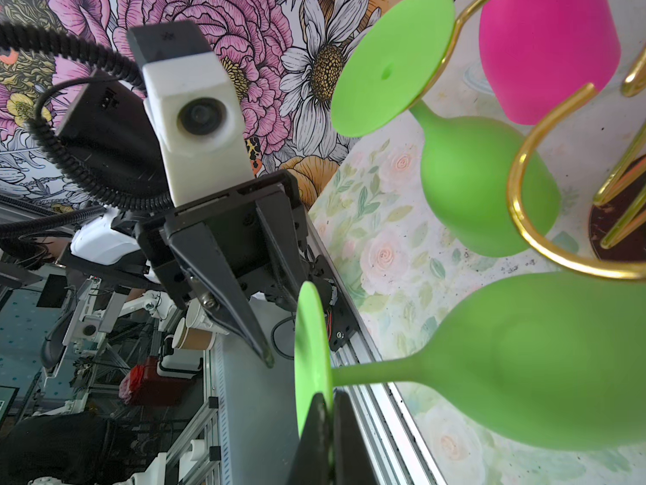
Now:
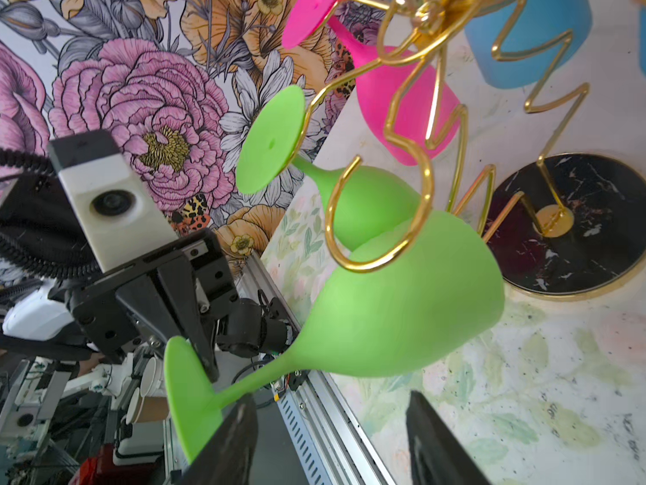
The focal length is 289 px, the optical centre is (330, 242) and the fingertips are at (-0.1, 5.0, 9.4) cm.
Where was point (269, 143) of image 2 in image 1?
[382, 72]
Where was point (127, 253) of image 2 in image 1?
[205, 187]
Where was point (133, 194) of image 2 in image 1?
[226, 109]
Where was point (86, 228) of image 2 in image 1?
[167, 147]
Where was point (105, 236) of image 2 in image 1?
[188, 160]
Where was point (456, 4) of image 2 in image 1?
out of view
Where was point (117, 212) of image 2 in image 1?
[204, 131]
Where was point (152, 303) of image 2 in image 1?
[210, 256]
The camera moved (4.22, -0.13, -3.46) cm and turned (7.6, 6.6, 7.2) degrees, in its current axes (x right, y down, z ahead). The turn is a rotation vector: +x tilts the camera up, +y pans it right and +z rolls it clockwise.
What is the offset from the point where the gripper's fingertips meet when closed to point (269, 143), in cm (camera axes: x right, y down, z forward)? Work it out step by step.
In image 1: (382, 72)
Lens distortion: small
With the camera's turn undone = (382, 72) rotated by (-7.6, -6.6, -7.2) degrees = (328, 119)
Parallax in x = 328 - 269 = 59 px
Pixels from centre = 328 - 330 = -2 px
Depth = (focal length · move right - pixels from centre · move ahead) / parallax = (289 · 4.22 - (-2) · (-3.46)) / 59 = (1219.58 - 6.92) / 59 = 1212.66 / 59 = 20.6 cm
Right of the camera ≈ -4.4 cm
Down from the camera ≈ -6.6 cm
From the fingertips = (right, down, depth) - fingertips = (-4.4, -6.6, 20.6) - (-0.1, 5.0, 9.4) = (-4.3, -11.6, 11.2) cm
Between the fingers? no
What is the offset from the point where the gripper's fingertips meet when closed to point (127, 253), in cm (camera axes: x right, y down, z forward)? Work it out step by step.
In image 1: (205, 187)
Lens distortion: small
With the camera's turn undone = (205, 187) rotated by (-7.6, -6.6, -7.2) degrees = (161, 243)
Parallax in x = 161 - 127 = 34 px
Pixels from centre = 161 - 330 = -169 px
Depth = (focal length · move right - pixels from centre · move ahead) / parallax = (289 · 4.22 - (-169) · (-3.46)) / 34 = (1219.58 - 584.74) / 34 = 634.84 / 34 = 18.7 cm
Right of the camera = (x - centre x) · depth / focal length = (127 - 330) · 18.7 / 289 = -13.1 cm
Down from the camera = (y - centre y) · depth / focal length = (253 - 242) · 18.7 / 289 = 0.7 cm
From the fingertips = (right, down, depth) - fingertips = (-13.1, 0.7, 18.7) - (-0.1, 5.0, 9.4) = (-13.0, -4.3, 9.3) cm
Between the fingers? no
